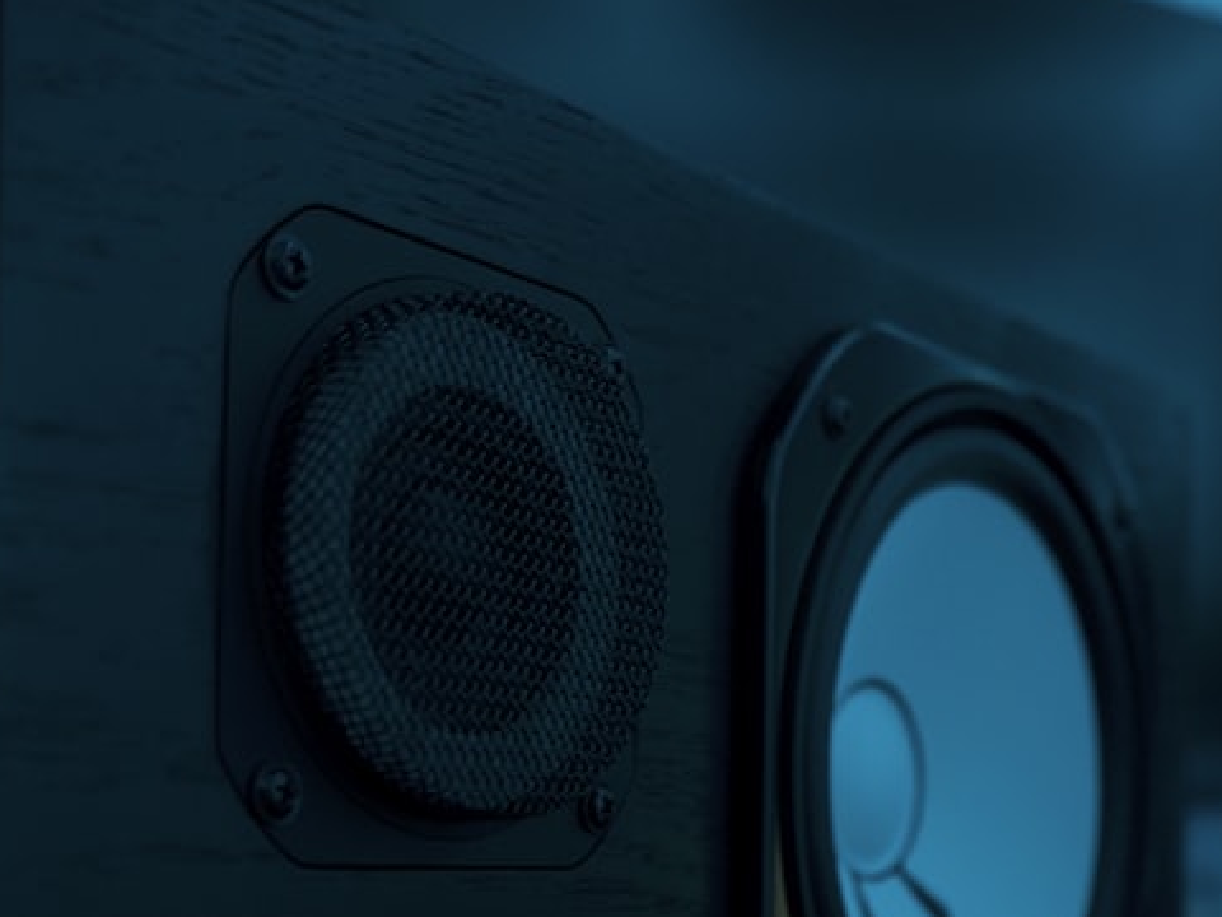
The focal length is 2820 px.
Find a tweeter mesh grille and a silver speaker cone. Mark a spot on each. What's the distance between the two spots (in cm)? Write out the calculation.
Tweeter mesh grille: pixel (469, 551), depth ≈ 49.8 cm
Silver speaker cone: pixel (966, 783), depth ≈ 66.9 cm
Offset in the image plane ≈ 10.6 cm
Depth offset = 66.9 - 49.8 = 17.1 cm
Total distance = √(offset in the image plane² + depth offset²) = √(10.6² + 17.1²) = 20.1 cm
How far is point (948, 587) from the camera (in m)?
0.662
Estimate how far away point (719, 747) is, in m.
0.569
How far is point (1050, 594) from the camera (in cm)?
69.2
